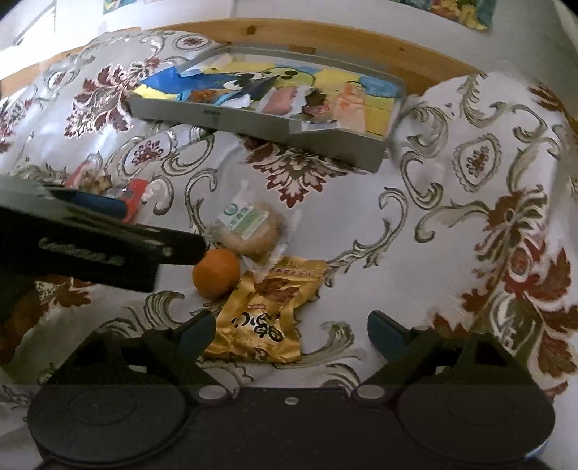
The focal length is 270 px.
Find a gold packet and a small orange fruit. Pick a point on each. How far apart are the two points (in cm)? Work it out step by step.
Gold packet: pixel (255, 322), depth ≈ 16.8 cm
Small orange fruit: pixel (217, 273), depth ≈ 18.3 cm
Offset across the image ≈ 4.1 cm
Depth offset = 18.3 - 16.8 = 1.5 cm
Distance = √(offset across the image² + depth offset²) = √(4.1² + 1.5²) = 4.4 cm
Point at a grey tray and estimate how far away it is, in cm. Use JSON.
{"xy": [360, 150], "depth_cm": 22.8}
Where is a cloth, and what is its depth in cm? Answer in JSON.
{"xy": [456, 239], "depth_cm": 18.0}
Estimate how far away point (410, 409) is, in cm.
4.7
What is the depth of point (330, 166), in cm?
24.2
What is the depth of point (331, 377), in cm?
12.7
